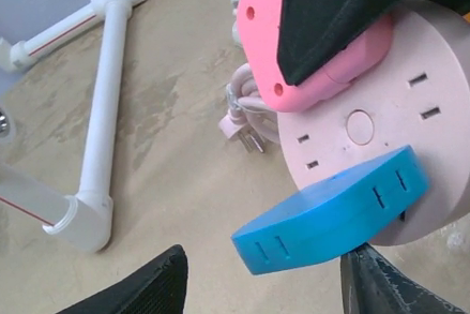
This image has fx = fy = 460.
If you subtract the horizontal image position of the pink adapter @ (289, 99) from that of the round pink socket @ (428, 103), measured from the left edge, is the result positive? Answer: yes
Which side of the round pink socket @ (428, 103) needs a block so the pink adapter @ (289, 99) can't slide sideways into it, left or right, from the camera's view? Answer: left
